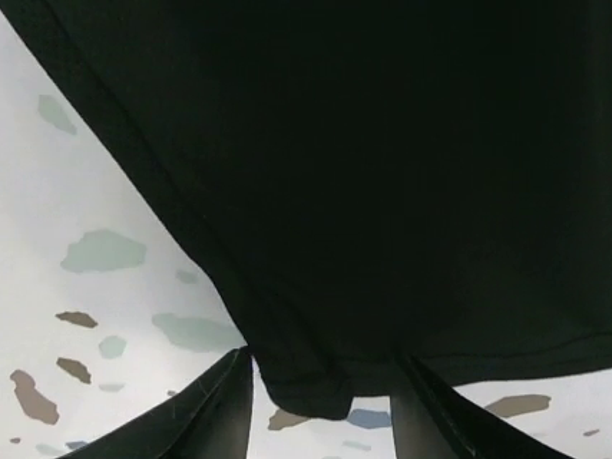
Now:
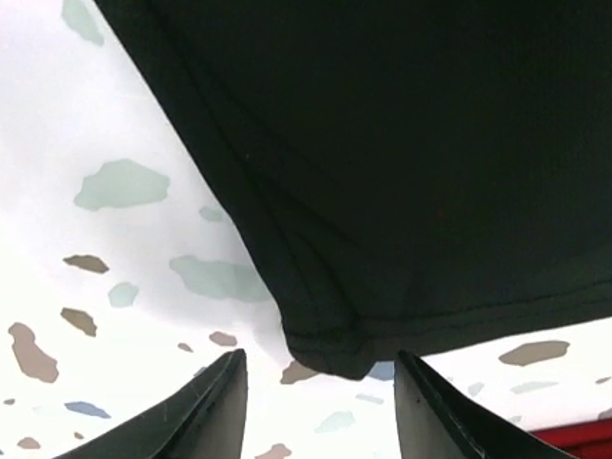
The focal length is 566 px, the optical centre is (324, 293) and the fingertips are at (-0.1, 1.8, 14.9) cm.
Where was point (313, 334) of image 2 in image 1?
[293, 380]
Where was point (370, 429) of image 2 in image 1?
out of view
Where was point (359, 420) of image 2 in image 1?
out of view
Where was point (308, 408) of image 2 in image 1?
[298, 453]
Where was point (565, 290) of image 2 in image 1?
[539, 347]
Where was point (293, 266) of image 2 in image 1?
[267, 321]
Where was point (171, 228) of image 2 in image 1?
[151, 289]
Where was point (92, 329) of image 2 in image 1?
[86, 376]
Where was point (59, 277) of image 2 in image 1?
[53, 330]
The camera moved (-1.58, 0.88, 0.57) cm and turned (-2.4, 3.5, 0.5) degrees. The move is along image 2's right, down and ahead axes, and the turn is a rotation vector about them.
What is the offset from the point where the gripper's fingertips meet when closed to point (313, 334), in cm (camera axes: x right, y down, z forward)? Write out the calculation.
In image 1: (293, 380)
Lens distortion: small
Corrected for the turn = (293, 380) rotated by (2.4, -3.5, -0.5) degrees = (259, 357)
Shift in x = 259 − 313 = -54 px
Pixels from centre = 259 − 324 = -65 px
Depth = (focal length × move right − pixels from centre × move ahead) / shift = (566 × (-1.58) − (-65) × 0.57) / (-54) = (-894.28 − (-37.05)) / (-54) = -857.23 / (-54) = 15.9 cm
Right of the camera = (x − centre x) × depth / focal length = (313 − 324) × 15.9 / 566 = -0.3 cm
Down from the camera = (y − centre y) × depth / focal length = (334 − 293) × 15.9 / 566 = 1.2 cm
Offset = (right, down, depth) − fingertips = (-0.3, 1.2, 15.9) − (-0.1, 1.8, 14.9) = (-0.2, -0.6, 1.0) cm
Between the fingers? maybe
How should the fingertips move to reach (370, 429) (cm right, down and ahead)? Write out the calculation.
In image 1: out of view, so can't triangulate
Depth by eye ≈ 21.0 cm
Right of the camera = (x − centre x) × depth / focal length = (370 − 324) × 21.0 / 566 = 1.7 cm
Down from the camera = (y − centre y) × depth / focal length = (429 − 293) × 21.0 / 566 = 5.0 cm
Offset = (right, down, depth) − fingertips = (1.7, 5.0, 21.0) − (-0.1, 1.8, 14.9) = (1.8, 3.2, 6.1) cm
Between the fingers? no
